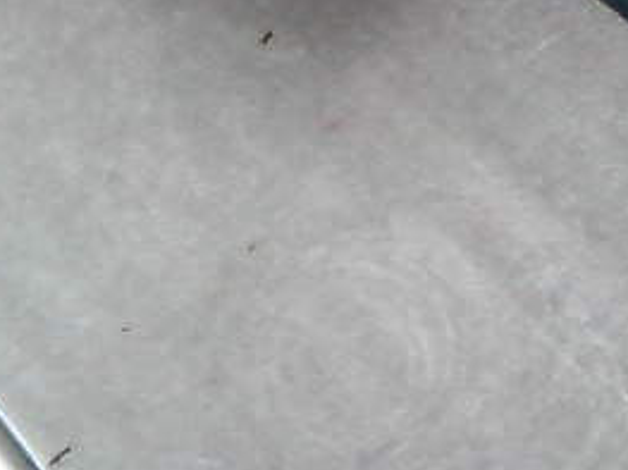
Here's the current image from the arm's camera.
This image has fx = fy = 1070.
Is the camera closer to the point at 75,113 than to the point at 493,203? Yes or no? no
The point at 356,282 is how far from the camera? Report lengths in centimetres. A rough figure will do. 34 centimeters
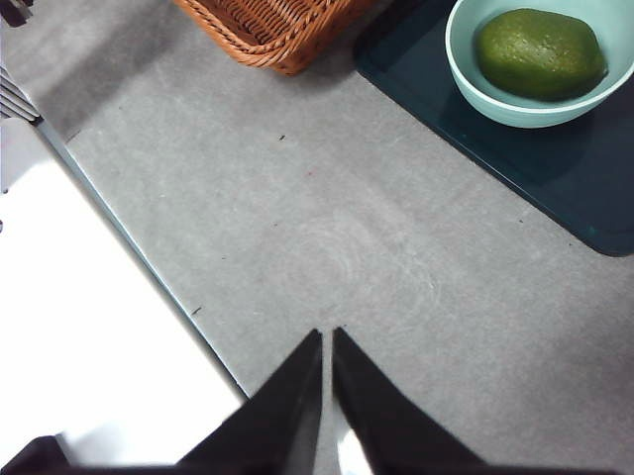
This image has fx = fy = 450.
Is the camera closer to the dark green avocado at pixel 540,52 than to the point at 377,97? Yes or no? yes
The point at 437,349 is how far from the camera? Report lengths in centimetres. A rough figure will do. 30 centimeters
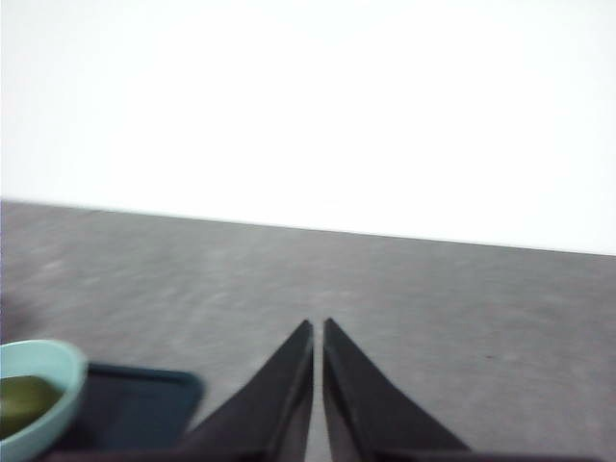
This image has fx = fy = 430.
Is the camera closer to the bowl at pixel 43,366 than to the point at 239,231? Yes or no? yes
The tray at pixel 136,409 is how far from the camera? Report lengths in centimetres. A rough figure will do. 40 centimeters
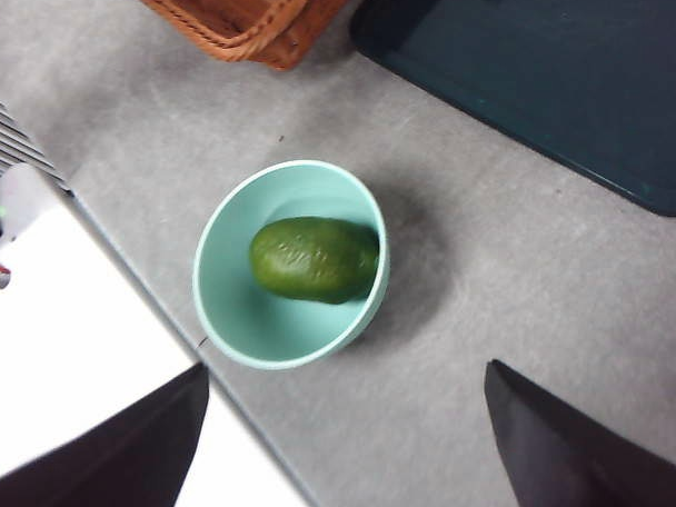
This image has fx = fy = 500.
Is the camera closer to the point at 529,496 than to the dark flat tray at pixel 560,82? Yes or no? yes
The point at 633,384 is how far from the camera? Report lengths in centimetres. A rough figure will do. 25 centimeters
